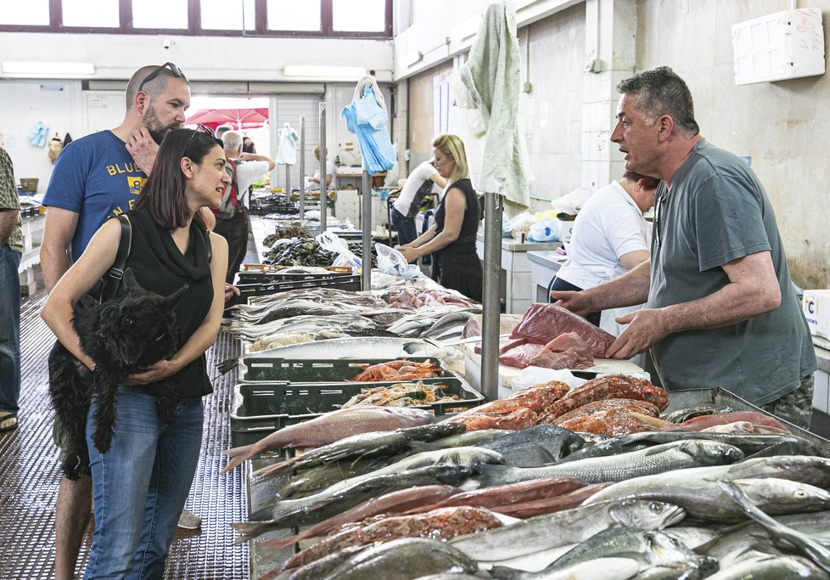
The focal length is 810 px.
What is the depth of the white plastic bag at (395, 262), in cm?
630.5
